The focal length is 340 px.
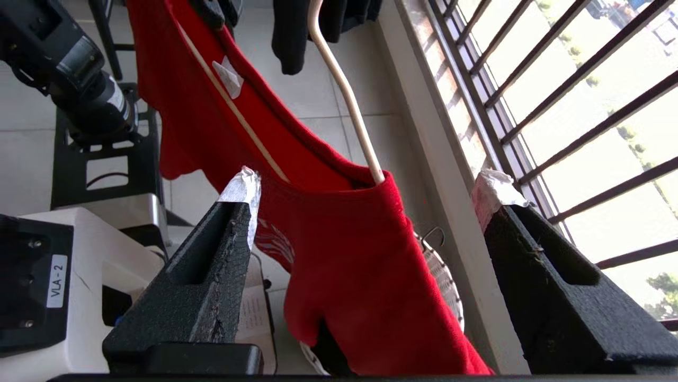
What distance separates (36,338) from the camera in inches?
9.11

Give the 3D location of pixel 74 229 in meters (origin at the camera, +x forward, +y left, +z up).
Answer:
(0.279, 0.214, -0.029)

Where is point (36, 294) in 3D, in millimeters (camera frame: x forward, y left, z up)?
(241, 210, -70)

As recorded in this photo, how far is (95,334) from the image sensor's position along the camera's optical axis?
0.908 feet

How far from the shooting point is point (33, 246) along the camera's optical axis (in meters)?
0.254

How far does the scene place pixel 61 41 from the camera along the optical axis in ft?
1.313

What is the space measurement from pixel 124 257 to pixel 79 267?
0.085m

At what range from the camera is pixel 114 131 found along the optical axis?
528mm

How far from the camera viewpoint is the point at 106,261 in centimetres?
31.6

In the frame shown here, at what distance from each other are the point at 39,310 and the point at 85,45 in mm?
345

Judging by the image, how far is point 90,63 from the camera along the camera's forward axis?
17.40 inches

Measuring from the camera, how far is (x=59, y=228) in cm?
26.7

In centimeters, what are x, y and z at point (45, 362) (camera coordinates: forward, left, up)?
(23.6, 20.0, -11.4)

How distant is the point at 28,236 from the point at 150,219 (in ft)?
1.109

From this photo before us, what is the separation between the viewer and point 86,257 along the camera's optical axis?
28.4 cm

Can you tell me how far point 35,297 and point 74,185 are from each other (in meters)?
0.364
